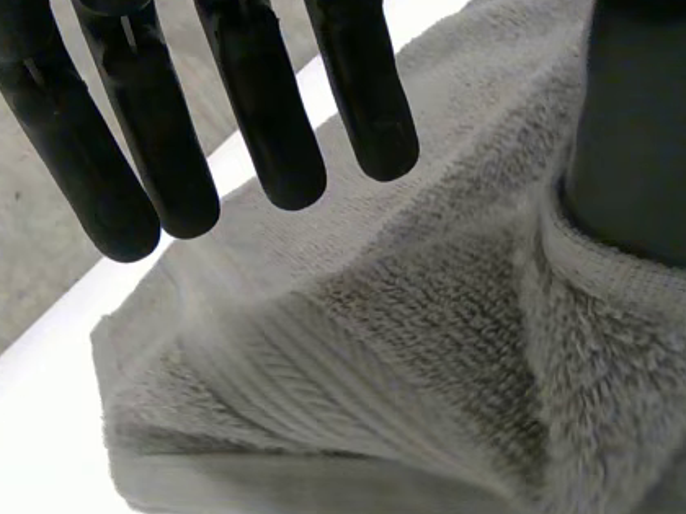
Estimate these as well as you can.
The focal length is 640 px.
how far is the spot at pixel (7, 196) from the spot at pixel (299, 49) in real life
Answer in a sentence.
My estimate is 356 millimeters.
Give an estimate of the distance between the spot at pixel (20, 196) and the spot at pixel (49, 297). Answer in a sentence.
The distance is about 104 millimeters.
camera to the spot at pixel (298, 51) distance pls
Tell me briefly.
Maybe 744 millimeters.
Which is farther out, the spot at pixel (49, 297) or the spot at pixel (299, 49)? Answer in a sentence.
It would be the spot at pixel (299, 49).
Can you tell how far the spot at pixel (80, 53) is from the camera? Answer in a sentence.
It's about 628 millimeters away.
